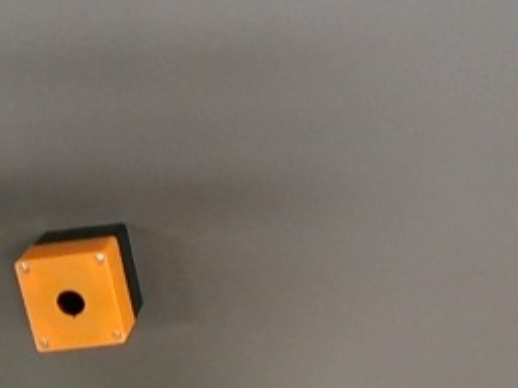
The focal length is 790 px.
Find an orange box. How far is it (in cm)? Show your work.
Location: (77, 275)
Opposite edges: (72, 231), (85, 345)
Size in the image = sqrt((85 - 72)^2 + (345 - 231)^2) = 115 px
Real size: about 9.3 cm
Depth = focal length * real size / size in the image = 790 * 9.3 / 115 = 63.9 cm
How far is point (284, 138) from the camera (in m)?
0.63
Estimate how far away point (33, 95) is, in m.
0.62
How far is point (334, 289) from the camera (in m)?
0.66
